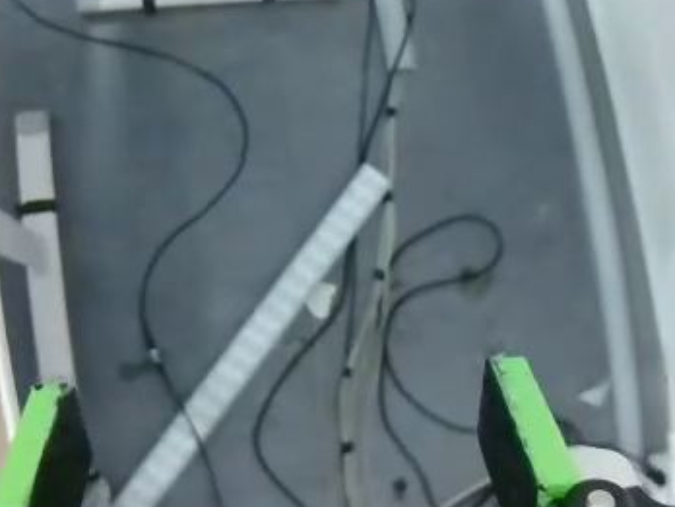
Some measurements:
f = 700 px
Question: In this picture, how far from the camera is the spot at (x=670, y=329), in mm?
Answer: 1262mm

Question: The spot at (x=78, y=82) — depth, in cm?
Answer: 118.2cm

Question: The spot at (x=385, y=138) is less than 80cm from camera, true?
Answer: no

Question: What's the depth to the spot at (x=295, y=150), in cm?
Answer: 125.1cm

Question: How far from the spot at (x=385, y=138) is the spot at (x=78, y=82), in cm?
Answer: 57.3cm

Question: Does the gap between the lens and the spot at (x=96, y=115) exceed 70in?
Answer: no

